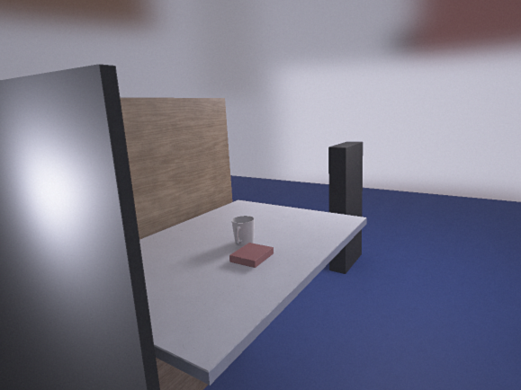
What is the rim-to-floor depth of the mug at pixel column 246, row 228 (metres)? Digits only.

0.078

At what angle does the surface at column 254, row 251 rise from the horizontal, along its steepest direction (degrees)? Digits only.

0

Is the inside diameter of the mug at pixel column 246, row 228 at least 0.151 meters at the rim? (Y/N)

N.

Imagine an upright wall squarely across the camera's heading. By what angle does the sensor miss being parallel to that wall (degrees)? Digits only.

15

